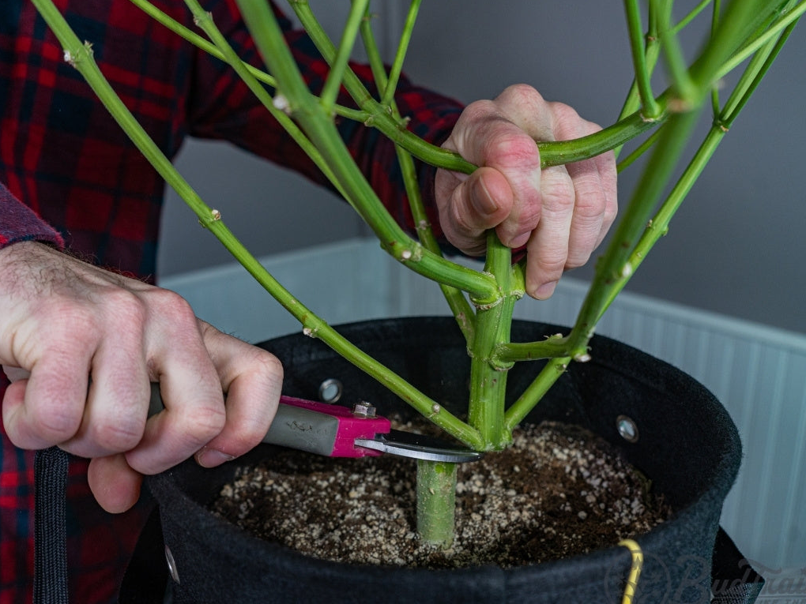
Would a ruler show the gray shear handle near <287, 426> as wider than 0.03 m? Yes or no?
no
